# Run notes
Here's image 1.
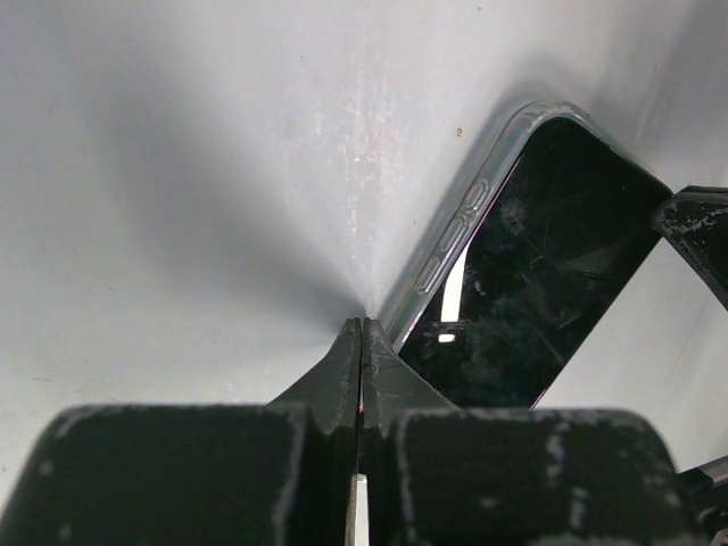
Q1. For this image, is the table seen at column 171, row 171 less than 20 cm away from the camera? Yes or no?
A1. yes

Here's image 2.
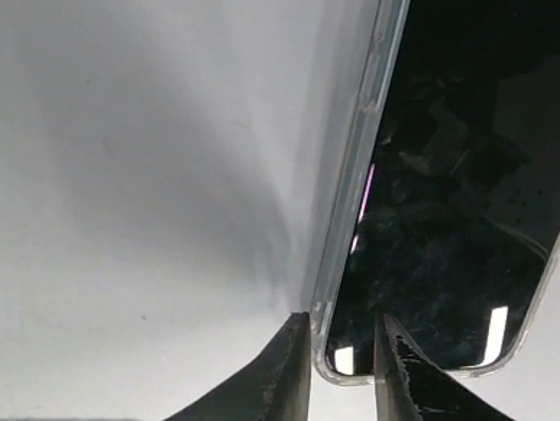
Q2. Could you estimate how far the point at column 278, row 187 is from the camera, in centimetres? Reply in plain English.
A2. Close to 14.5 cm.

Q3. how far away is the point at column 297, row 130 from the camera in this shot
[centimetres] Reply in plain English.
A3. Roughly 14.0 cm from the viewpoint.

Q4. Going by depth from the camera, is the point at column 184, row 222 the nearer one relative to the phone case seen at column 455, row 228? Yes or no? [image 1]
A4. yes

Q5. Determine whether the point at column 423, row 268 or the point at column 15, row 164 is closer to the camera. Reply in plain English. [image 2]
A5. The point at column 15, row 164 is nearer.

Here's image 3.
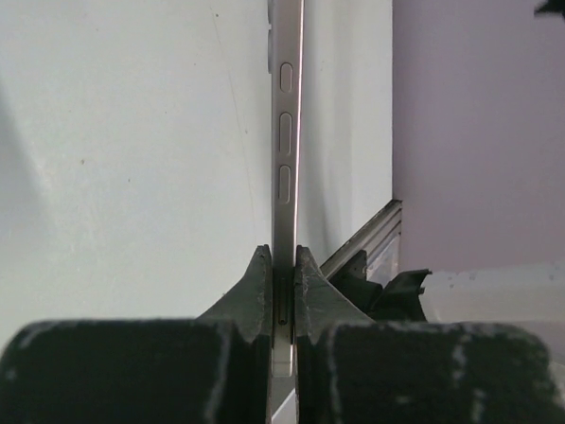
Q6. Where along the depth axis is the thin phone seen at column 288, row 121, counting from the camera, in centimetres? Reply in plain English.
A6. 9.5 cm or so.

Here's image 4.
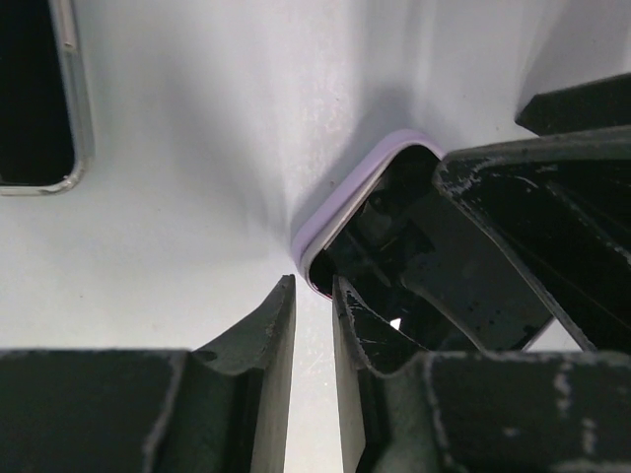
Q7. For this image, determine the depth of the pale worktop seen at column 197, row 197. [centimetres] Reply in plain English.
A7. Roughly 14.3 cm.

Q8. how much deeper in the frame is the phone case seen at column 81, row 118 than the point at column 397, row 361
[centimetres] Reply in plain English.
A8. It's 4.8 cm farther away.

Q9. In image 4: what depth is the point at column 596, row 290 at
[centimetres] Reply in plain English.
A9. Roughly 10.0 cm.

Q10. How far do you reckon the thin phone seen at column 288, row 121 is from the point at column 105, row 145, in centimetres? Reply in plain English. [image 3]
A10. ~20.4 cm

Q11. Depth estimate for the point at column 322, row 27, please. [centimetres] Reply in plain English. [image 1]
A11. It's roughly 10.7 cm from the lens.

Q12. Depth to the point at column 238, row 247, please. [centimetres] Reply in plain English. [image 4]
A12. Roughly 15.7 cm.

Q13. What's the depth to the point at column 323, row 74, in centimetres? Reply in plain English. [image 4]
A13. Depth: 13.6 cm.

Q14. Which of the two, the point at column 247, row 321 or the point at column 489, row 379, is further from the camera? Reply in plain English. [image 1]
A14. I'd go with the point at column 489, row 379.

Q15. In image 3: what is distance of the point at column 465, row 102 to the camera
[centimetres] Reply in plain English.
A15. Its depth is about 66.4 cm.

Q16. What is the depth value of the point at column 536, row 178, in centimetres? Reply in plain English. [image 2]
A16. Roughly 16.4 cm.

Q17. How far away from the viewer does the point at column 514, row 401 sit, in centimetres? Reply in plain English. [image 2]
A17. Somewhere near 20.6 cm.

